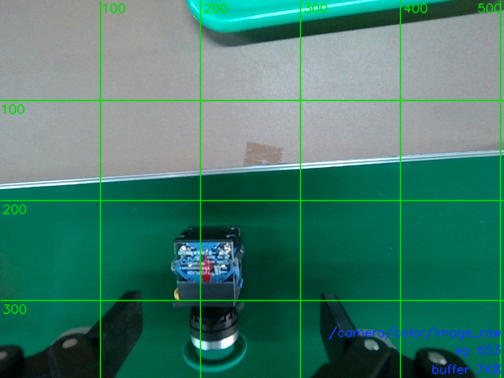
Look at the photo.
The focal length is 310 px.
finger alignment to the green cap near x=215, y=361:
Left 1.2 centimetres; down 4.3 centimetres.
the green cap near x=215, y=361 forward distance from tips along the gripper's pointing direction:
1.0 centimetres.
